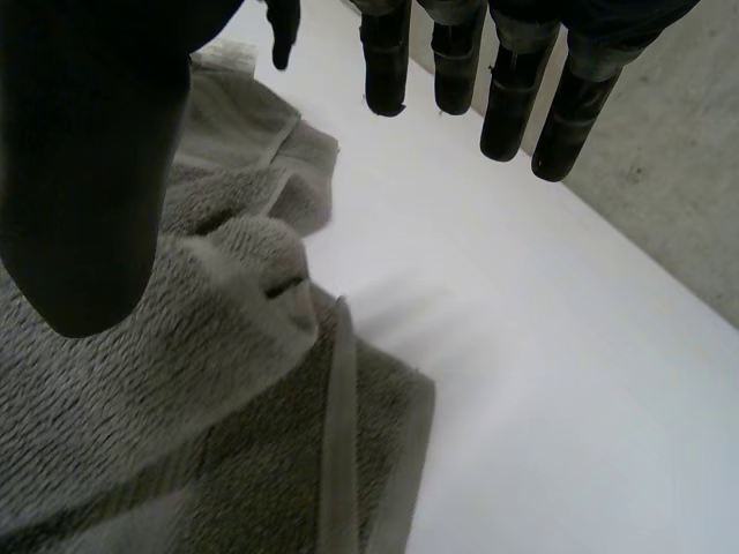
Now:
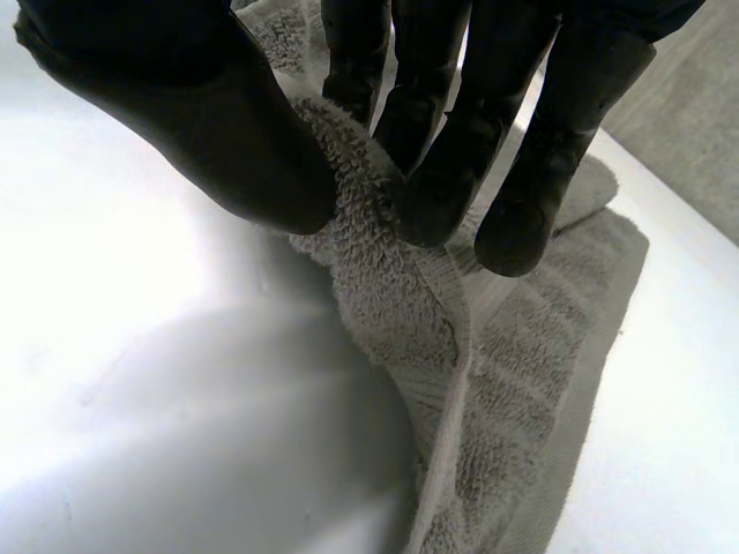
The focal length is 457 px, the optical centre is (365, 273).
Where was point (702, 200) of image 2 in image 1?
[575, 180]
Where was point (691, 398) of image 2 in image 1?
[536, 346]
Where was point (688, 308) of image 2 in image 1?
[547, 275]
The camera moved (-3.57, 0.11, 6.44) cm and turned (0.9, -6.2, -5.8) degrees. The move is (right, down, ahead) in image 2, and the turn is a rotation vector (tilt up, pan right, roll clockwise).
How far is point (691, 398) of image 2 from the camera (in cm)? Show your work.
In image 1: (536, 346)
Lens distortion: small
Corrected for the turn = (536, 346) rotated by (-0.9, 6.2, 5.8) degrees = (586, 377)
Disparity in x = 586 − 691 = -105 px
Pixels from centre = 586 − 365 = 221 px
Depth = (focal length × move right − pixels from centre × move ahead) / disparity = (457 × (-3.57) − 221 × 6.44) / (-105) = (-1631.49 − 1423.24) / (-105) = -3054.73 / (-105) = 29.1 cm
